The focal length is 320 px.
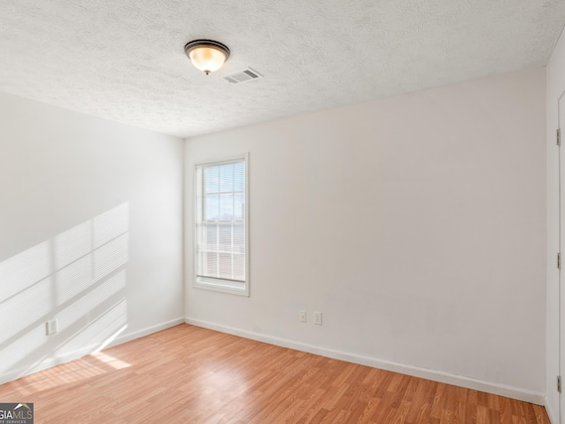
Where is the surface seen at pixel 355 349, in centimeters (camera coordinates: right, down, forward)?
(75, 140, 331)

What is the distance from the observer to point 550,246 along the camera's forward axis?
2.37 meters

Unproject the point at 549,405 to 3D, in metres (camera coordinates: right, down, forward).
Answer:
(1.94, 1.41, 2.32)

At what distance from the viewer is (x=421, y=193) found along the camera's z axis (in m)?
2.97

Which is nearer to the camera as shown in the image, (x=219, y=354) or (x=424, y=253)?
(x=424, y=253)

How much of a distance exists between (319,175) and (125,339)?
10.1ft

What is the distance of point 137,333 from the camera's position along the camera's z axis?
4.13 meters

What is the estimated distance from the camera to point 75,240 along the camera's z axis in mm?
3534

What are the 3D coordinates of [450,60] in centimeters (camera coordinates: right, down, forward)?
(127, -115, 243)

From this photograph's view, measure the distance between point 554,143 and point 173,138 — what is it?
426 cm

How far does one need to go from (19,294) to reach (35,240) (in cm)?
51

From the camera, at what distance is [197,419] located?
2388 millimetres

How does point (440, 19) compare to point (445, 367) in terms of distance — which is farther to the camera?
point (445, 367)

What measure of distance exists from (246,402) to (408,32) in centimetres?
293

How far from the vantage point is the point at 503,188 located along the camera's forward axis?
8.61 ft

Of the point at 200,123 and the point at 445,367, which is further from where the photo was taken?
the point at 200,123

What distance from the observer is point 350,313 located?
11.0ft

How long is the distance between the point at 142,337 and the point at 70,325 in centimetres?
92

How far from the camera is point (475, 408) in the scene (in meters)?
2.44

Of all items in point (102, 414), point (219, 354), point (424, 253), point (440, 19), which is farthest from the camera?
point (219, 354)

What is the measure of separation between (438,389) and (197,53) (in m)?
3.24

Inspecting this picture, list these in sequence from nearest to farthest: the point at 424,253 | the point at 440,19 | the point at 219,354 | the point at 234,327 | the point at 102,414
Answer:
1. the point at 440,19
2. the point at 102,414
3. the point at 424,253
4. the point at 219,354
5. the point at 234,327

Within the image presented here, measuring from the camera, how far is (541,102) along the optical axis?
2506mm
